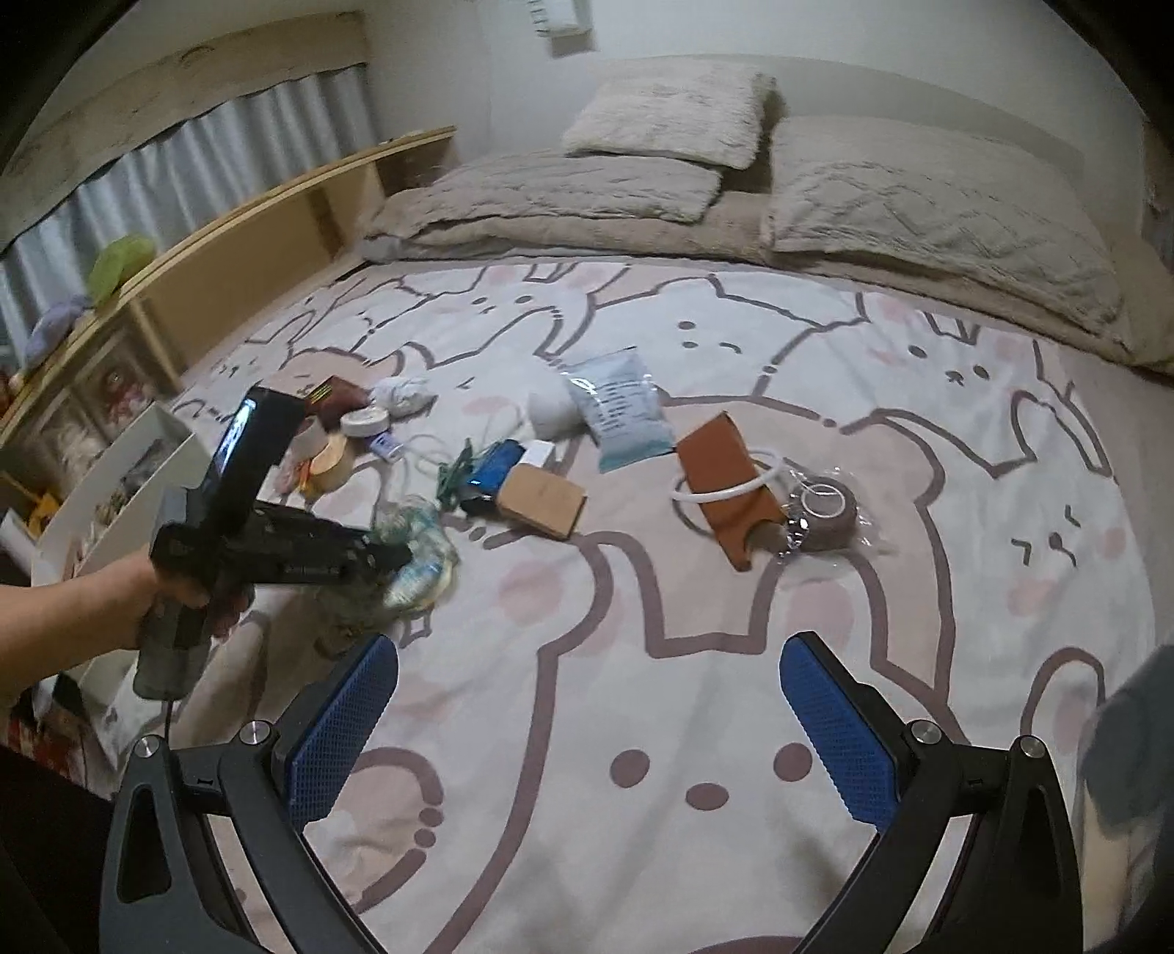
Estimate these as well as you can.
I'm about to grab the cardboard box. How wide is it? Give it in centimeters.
5.8 centimetres

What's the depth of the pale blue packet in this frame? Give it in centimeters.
35.0 centimetres

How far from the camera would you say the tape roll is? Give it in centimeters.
25.5 centimetres

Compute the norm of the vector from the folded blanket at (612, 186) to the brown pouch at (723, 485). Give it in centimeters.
67.1 centimetres

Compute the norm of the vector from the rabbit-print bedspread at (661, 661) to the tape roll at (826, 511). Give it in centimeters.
13.6 centimetres

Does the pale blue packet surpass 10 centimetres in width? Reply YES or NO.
NO

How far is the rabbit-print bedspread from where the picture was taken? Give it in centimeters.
23.6 centimetres

